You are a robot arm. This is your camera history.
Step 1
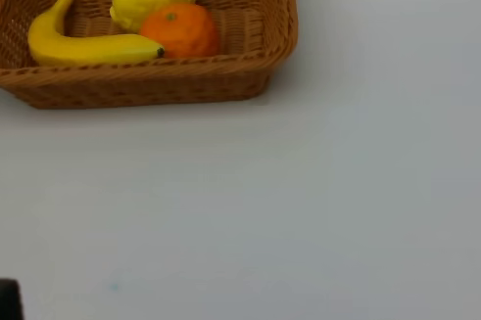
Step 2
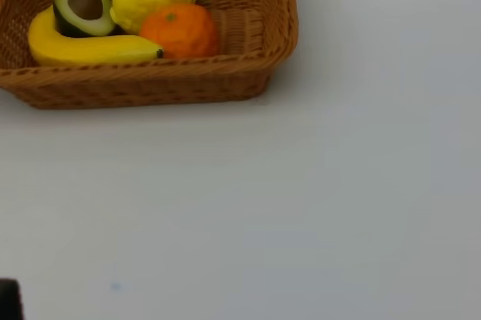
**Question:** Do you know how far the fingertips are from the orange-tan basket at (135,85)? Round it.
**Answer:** About 43 centimeters.

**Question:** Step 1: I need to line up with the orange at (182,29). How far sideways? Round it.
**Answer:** Left by 6 centimeters.

